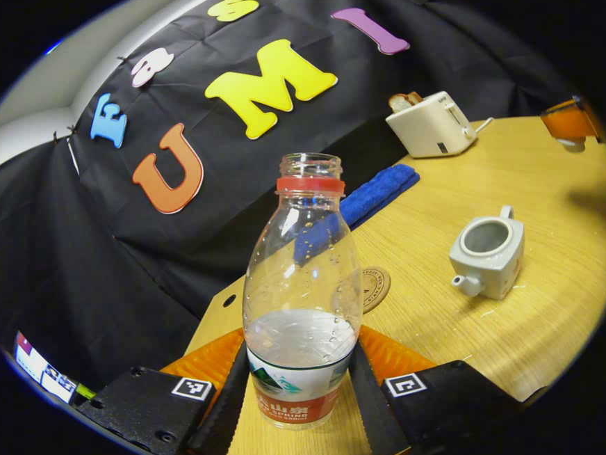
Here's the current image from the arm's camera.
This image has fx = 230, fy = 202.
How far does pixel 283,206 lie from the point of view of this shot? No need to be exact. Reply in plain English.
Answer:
Measured from the camera, pixel 283,206 is 9 cm away.
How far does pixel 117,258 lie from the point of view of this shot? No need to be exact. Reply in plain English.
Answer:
Measured from the camera, pixel 117,258 is 56 cm away.
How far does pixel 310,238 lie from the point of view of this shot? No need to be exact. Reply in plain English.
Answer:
Measured from the camera, pixel 310,238 is 9 cm away.
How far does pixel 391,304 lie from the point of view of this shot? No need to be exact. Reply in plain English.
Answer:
Measured from the camera, pixel 391,304 is 23 cm away.
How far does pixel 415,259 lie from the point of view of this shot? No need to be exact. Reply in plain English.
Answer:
Measured from the camera, pixel 415,259 is 27 cm away.
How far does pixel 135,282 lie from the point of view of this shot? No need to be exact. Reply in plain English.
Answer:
Measured from the camera, pixel 135,282 is 57 cm away.
